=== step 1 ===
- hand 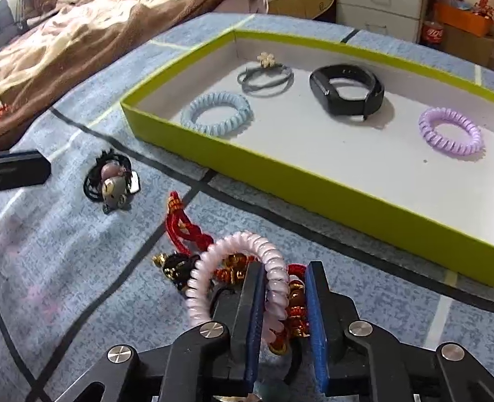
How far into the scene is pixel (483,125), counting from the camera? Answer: 18.4 cm
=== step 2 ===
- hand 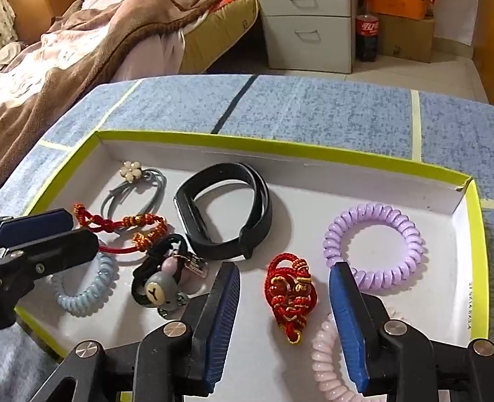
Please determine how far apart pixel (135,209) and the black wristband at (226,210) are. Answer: 7.0 cm
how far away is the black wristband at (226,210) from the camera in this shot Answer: 18.6 cm
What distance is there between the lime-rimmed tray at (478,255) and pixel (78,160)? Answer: 27.5 cm
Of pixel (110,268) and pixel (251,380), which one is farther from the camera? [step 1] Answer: pixel (110,268)
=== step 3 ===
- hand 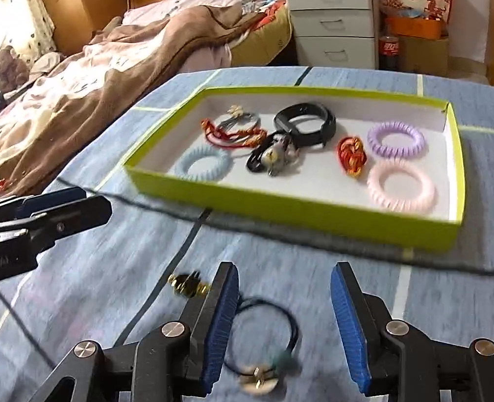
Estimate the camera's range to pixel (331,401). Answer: 12.6 cm
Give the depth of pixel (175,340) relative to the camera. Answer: 7.5 cm
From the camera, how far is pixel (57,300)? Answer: 21.4 cm
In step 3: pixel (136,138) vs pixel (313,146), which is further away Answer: pixel (136,138)
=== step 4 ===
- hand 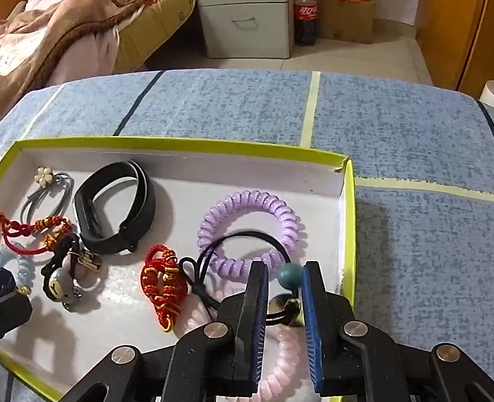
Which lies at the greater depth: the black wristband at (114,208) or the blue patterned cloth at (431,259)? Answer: the black wristband
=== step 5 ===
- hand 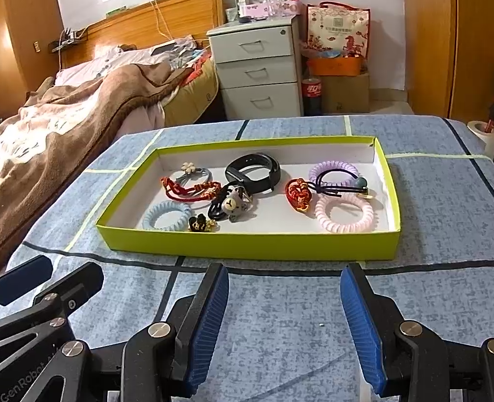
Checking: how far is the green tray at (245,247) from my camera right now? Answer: 23.8 cm
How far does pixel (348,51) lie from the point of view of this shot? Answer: 141.4 cm
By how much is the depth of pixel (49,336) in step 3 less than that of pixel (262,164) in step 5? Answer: 16.7 cm
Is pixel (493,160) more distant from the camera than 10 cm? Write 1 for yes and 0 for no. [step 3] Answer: 1
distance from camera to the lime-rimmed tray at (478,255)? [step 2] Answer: 10.5 cm
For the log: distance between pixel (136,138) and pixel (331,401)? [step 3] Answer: 35.4 cm
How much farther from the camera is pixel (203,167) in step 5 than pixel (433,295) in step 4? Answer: 25.4 cm
